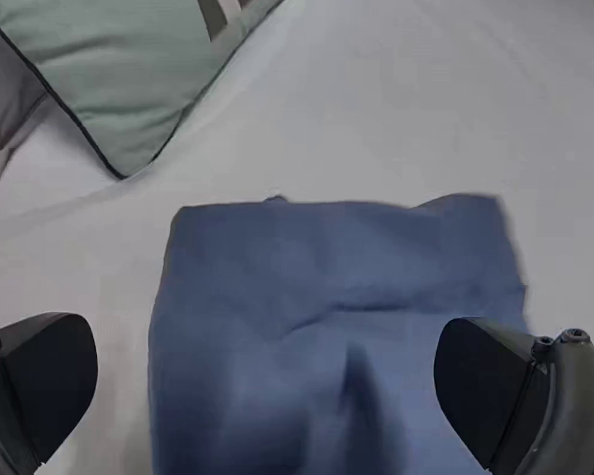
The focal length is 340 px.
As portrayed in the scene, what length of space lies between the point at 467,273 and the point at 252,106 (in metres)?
0.204

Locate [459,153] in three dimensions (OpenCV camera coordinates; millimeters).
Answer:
(136, -64, 255)

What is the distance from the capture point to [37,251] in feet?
0.647

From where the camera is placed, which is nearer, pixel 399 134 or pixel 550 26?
pixel 399 134

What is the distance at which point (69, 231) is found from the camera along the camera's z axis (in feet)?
0.676

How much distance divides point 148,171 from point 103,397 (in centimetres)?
15.9

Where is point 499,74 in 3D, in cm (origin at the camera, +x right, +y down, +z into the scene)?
(23.0, -16.5, 30.4)

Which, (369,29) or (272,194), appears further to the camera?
(369,29)

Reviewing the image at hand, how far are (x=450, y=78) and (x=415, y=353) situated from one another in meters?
0.265

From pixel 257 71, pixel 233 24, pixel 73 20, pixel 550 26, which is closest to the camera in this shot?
pixel 73 20

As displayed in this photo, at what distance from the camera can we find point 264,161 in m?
0.239

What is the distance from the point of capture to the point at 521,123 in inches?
10.86

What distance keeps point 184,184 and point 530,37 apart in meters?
0.492

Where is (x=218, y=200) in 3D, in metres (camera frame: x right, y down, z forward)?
(-0.053, -0.024, 0.225)

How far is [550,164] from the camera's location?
25.8 cm

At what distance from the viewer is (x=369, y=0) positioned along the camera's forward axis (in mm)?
345

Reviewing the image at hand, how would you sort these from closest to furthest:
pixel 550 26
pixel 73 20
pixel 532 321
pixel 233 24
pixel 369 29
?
1. pixel 73 20
2. pixel 532 321
3. pixel 233 24
4. pixel 369 29
5. pixel 550 26

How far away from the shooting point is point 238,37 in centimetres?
25.2

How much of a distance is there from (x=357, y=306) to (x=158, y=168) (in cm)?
16.6

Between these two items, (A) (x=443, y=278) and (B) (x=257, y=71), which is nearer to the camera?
(A) (x=443, y=278)

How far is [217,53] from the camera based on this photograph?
0.236m

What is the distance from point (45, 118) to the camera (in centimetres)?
23.6
